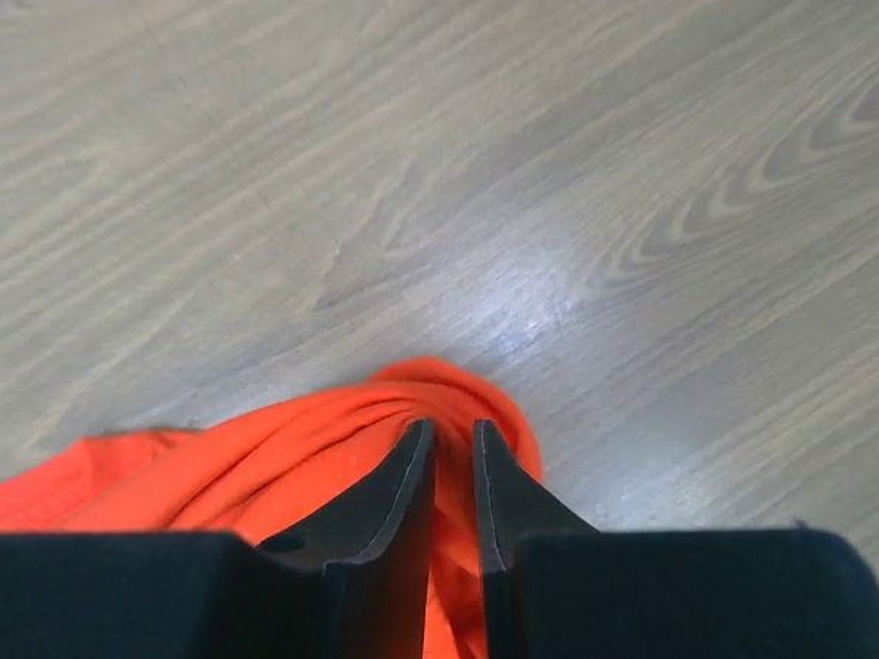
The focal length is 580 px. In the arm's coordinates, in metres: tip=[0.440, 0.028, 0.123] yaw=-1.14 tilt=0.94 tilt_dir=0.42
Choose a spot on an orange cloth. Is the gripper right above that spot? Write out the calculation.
Orange cloth: pixel (247, 476)
Where the gripper would land: (459, 422)
Gap right in the image: about -0.086 m
Gap up in the image: about -0.021 m
Image right, in the arm's axes = (cos(yaw), sin(yaw)) = (cos(-1.14), sin(-1.14)) = (0.418, -0.909)
Image up, in the arm's axes = (-sin(yaw), cos(yaw)) = (0.909, 0.418)
Move = gap right * image right + gap up * image up = -0.086 * (0.418, -0.909) + (-0.021) * (0.909, 0.418) = (-0.055, 0.069) m
New position = tip + move = (0.440, 0.028) + (-0.055, 0.069) = (0.385, 0.097) m
Distance to move = sqrt((-0.055)^2 + 0.069^2) = 0.088 m
Lined up (within 0.02 m)? 0.088 >= 0.02, so no
